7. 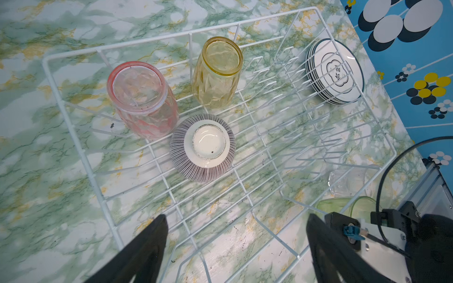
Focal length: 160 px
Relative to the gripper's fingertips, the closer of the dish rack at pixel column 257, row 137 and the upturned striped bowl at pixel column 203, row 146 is the upturned striped bowl.
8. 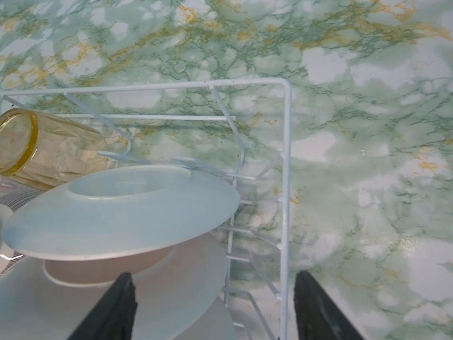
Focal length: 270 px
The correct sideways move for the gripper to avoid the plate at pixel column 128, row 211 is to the right.
